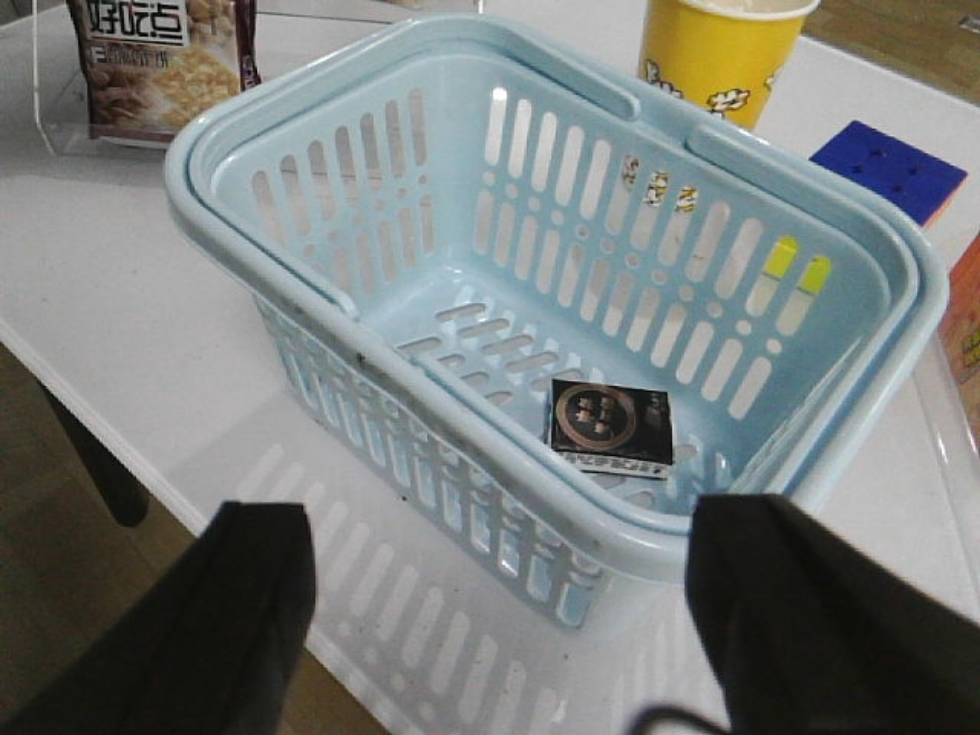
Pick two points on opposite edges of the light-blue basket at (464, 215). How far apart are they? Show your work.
Real span ≈ 25.8 cm
Edge pixels: (379, 471), (674, 99)
Span in pixels = √((674 - 379)² + (471 - 99)²) = 475 px
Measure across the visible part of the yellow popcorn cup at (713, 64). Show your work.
Real span ≈ 9.8 cm
Edge pixels: (639, 64), (781, 64)
Span in pixels = 781 - 639 = 142 px
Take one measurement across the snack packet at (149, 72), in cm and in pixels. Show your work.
Real span ≈ 13.2 cm
Edge pixels: (83, 72), (256, 72)
Span in pixels = 256 - 83 = 173 px
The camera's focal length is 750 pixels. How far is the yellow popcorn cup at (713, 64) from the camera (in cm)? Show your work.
Depth = focal length · real span / span in pixels = 750 · 9.8 / 142 = 51.8 cm
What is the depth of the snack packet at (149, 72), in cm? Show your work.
Depth = focal length · real span / span in pixels = 750 · 13.2 / 173 = 57.2 cm
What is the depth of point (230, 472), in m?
0.450
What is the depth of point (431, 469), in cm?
37.3
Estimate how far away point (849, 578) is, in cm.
8.4
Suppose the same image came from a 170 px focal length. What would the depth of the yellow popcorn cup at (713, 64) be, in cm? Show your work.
Depth = focal length · real span / span in pixels = 170 · 9.8 / 142 = 11.7 cm
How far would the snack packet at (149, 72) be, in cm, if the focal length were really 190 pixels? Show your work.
Depth = focal length · real span / span in pixels = 190 · 13.2 / 173 = 14.5 cm
